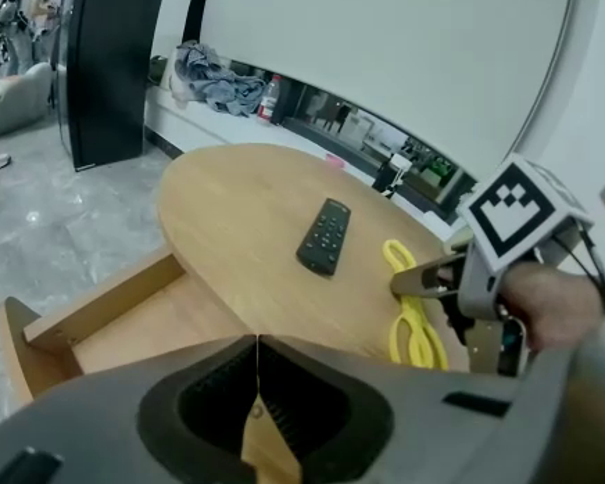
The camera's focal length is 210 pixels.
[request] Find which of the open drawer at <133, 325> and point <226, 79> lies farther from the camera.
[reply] Looks like point <226, 79>.
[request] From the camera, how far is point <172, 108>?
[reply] Its depth is about 86.6 centimetres.
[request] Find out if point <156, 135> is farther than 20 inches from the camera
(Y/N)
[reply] Y
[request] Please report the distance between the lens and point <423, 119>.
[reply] 63.3 centimetres, roughly.
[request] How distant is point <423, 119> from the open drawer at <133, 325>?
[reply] Looks like 92.5 centimetres.
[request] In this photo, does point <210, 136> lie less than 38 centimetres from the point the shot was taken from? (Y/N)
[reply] N
